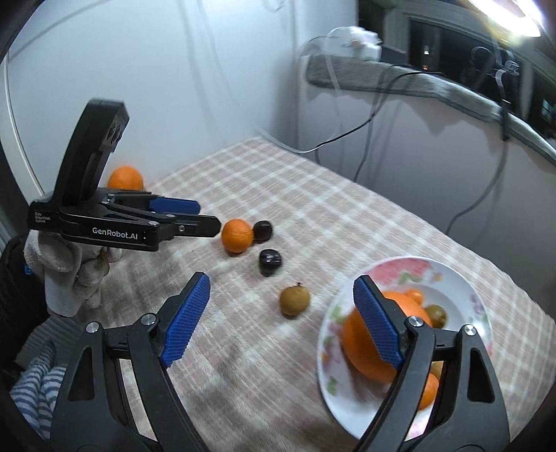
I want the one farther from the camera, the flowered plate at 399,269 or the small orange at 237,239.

Given the flowered plate at 399,269 and the small orange at 237,239, the farther one from the lens is the small orange.

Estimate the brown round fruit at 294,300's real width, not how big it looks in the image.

The span of the brown round fruit at 294,300 from edge to edge is 0.029 metres.

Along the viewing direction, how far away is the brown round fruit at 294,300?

From the lens, the brown round fruit at 294,300 is about 0.174 metres away.

